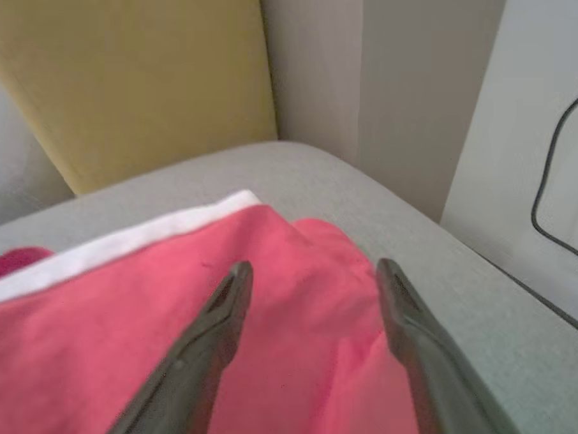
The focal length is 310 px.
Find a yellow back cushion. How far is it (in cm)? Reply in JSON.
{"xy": [131, 67], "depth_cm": 32.8}
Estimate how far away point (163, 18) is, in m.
0.317
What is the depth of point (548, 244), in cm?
46.6
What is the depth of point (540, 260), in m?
0.489
